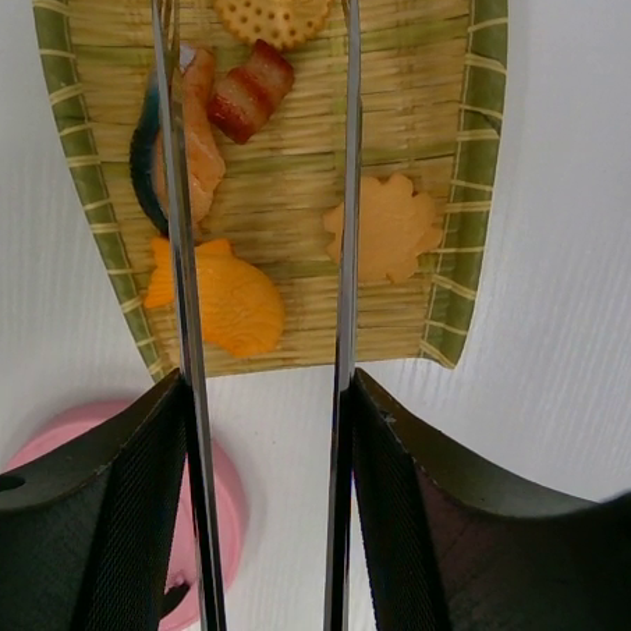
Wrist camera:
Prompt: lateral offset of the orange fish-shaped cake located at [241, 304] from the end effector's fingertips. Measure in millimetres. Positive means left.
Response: 11

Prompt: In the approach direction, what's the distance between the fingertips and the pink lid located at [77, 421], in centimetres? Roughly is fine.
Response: 4

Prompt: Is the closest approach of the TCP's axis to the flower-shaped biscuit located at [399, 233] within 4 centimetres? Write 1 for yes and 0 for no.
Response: 0

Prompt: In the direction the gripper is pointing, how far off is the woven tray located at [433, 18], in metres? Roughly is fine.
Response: 0.13

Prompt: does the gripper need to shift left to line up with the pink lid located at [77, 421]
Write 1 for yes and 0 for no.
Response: 1

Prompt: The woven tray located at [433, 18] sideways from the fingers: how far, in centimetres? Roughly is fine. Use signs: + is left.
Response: -6

